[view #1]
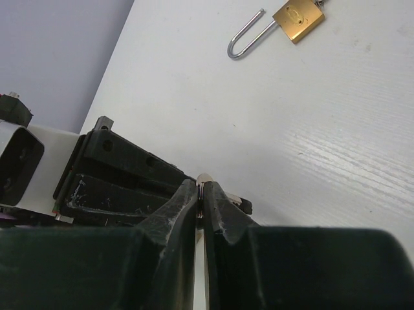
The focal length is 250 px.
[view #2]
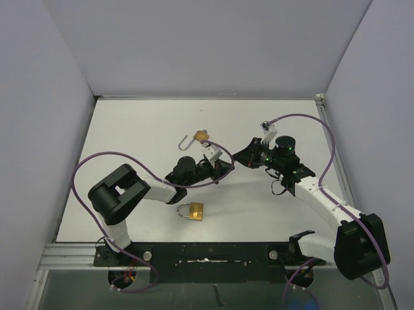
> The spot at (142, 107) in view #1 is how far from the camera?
0.54 m
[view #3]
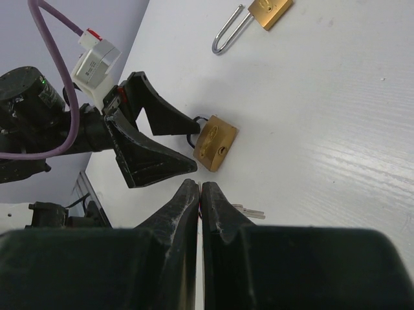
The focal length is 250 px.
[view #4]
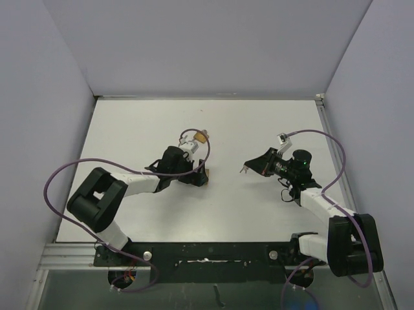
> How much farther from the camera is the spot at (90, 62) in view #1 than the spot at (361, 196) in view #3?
0.49 m
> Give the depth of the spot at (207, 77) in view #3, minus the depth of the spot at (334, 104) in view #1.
0.14 m
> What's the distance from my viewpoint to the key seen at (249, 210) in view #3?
0.29 m
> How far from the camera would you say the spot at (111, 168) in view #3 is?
0.63 m
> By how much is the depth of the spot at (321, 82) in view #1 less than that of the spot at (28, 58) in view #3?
0.35 m
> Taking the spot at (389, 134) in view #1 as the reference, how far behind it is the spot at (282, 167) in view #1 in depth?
0.06 m
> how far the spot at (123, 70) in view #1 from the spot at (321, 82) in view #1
0.49 m
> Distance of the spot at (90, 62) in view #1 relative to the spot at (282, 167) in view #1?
0.63 m
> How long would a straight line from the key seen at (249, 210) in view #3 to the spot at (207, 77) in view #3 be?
0.24 m
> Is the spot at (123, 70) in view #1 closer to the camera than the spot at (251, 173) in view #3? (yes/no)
no
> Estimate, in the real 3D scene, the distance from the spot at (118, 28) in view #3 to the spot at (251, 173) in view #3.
0.68 m
